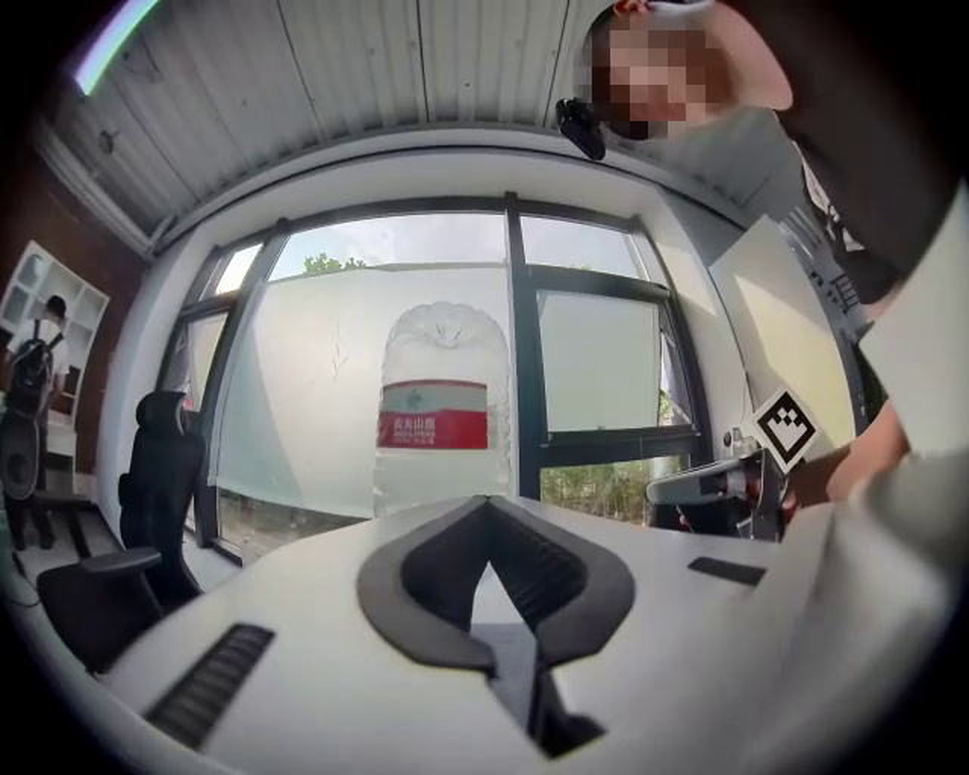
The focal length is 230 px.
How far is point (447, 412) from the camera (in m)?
0.318
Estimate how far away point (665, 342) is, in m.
1.072
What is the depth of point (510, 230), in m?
1.092
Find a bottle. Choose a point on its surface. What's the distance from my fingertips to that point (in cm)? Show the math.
Where the fingertips would meet: pixel (499, 491), depth ≈ 11.0 cm
Bottle: pixel (442, 418), depth ≈ 31.5 cm
Forward = object depth − fingertip depth = 31.5 − 11.0 = 20.5 cm
Right of the fingertips ≈ -6.5 cm
Down from the fingertips ≈ -0.8 cm
Total distance = √(forward² + right² + down²) = √(20.5² + (-6.5)² + (-0.8)²) = 21.5 cm
